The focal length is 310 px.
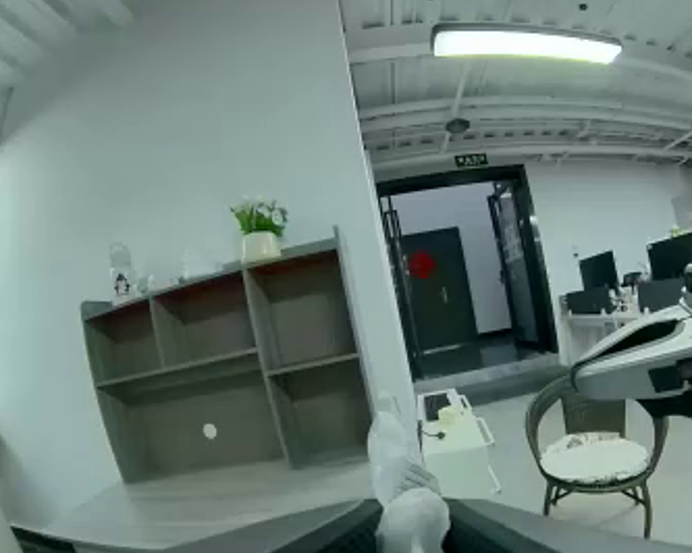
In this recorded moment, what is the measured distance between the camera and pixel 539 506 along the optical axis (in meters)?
1.08

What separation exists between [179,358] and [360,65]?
95.01 inches

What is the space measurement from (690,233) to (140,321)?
3028 mm

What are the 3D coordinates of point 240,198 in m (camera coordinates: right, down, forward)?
(-0.338, -0.251, 1.023)

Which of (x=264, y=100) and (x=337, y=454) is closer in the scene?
(x=337, y=454)

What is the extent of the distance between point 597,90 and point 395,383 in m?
3.66

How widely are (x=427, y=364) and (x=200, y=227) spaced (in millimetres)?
3256

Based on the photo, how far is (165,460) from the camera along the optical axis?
3.097ft

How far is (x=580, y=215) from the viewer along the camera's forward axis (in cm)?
343.8

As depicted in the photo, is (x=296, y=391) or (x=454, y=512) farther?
(x=296, y=391)

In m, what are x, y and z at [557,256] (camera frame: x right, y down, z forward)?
(2.632, -0.355, 3.412)

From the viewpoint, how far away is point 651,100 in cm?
240.5

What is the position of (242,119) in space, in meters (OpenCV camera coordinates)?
(-0.366, -0.543, 1.074)

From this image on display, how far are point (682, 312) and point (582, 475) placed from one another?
976 millimetres

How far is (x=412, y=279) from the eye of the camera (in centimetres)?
394.8

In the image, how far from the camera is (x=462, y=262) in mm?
3940

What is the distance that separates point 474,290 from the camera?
3.92 meters

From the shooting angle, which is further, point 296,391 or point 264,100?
point 264,100

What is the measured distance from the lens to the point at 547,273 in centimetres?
339.3

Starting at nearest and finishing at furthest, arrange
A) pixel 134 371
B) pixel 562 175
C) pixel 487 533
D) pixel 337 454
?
pixel 487 533, pixel 337 454, pixel 134 371, pixel 562 175

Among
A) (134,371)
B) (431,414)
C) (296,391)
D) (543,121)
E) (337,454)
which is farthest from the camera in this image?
(543,121)

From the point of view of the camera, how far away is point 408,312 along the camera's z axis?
374.6 centimetres

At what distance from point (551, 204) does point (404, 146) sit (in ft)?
6.65
